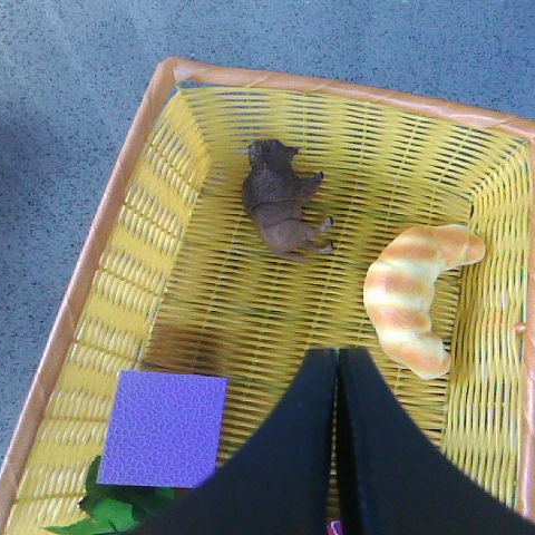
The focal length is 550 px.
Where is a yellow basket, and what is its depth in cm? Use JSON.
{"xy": [177, 289], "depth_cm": 39.7}
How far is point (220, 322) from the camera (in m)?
0.39
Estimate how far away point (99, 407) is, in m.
0.34
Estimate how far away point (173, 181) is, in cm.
39.8
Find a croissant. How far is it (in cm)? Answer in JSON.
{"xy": [398, 294], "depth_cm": 36.6}
